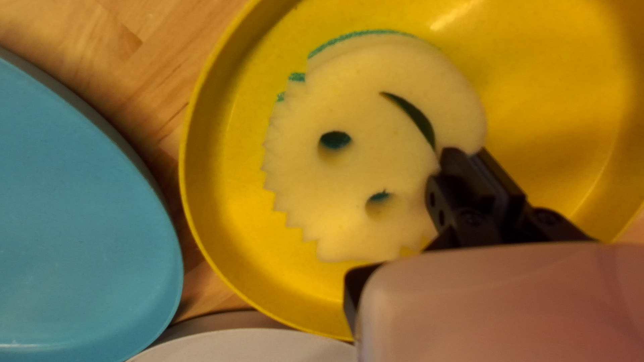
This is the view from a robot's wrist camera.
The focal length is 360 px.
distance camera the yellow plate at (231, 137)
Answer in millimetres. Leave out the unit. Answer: 183
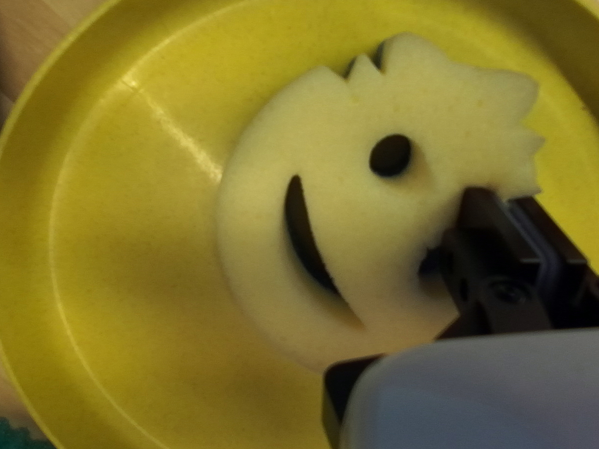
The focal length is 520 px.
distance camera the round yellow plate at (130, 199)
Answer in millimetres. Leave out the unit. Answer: 195
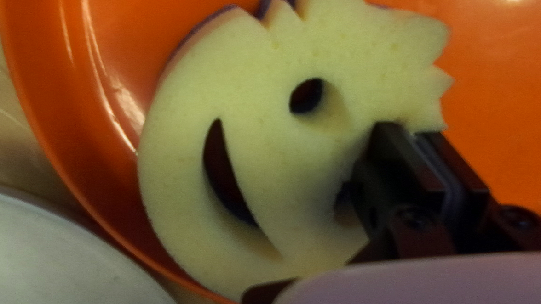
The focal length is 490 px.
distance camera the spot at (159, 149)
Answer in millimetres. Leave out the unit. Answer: 151
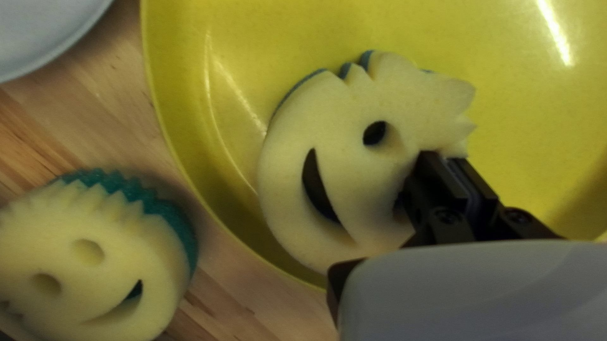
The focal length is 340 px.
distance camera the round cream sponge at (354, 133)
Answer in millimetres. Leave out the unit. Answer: 148
